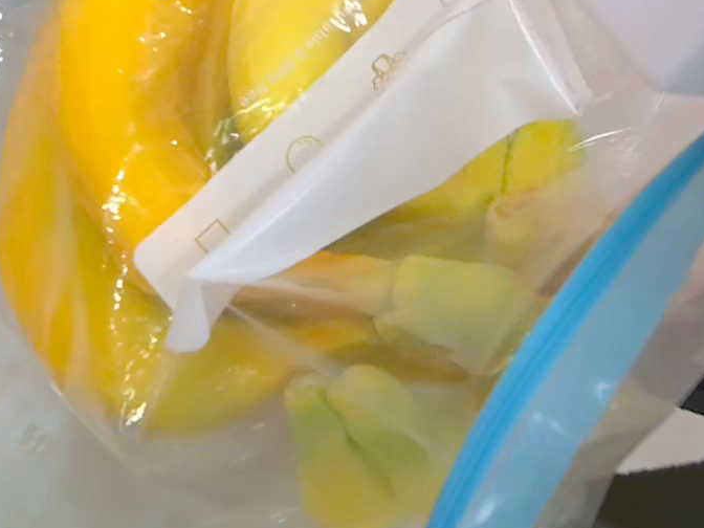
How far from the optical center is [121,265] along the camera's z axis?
15.6 cm

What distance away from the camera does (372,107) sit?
0.457 ft

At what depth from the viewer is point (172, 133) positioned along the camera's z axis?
157 mm

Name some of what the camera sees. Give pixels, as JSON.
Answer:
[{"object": "zip", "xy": [569, 306]}]

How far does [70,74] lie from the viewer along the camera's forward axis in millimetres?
157

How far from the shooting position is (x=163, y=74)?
0.158 meters

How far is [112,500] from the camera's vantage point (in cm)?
24.0

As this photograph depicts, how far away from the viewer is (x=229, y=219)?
152 millimetres

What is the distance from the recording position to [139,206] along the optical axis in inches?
5.92
